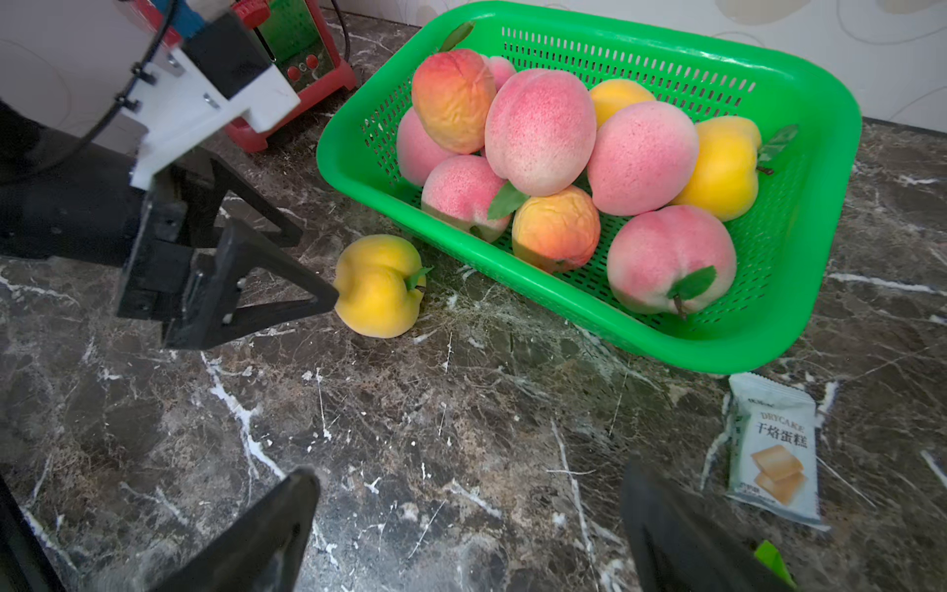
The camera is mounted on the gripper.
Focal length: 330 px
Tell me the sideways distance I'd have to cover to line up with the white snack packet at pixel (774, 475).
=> right: 19.6 cm
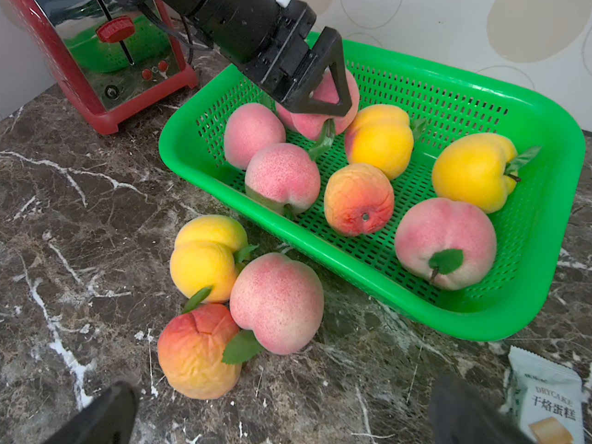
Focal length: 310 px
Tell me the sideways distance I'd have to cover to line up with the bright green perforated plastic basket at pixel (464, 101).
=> right: 19.5 cm
